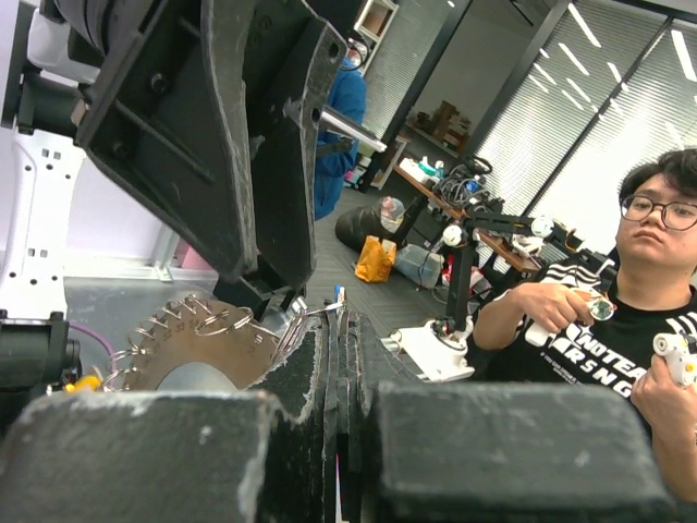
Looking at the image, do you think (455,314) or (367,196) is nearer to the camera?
(455,314)

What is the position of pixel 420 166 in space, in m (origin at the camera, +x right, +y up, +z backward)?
(0.506, 0.692, -3.031)

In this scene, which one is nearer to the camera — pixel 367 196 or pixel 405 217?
pixel 405 217

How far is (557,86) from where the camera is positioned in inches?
150.64

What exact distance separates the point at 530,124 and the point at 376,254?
6.754 feet

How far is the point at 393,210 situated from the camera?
11.129 ft

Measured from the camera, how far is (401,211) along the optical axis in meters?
3.425

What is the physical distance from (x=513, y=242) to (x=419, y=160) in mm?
959

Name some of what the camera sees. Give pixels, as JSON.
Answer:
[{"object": "keyring", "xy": [240, 324]}]

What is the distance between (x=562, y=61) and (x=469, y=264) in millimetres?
3796

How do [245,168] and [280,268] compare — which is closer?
[245,168]

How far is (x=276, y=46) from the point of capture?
0.191m

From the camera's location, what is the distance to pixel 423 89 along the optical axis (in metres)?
4.524

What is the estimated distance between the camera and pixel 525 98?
399.4cm

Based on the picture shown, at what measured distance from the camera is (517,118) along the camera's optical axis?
4.032 metres

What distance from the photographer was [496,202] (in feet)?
11.945

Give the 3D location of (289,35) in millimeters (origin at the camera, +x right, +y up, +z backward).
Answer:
(-27, 103, -192)

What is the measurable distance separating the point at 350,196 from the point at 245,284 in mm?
4008
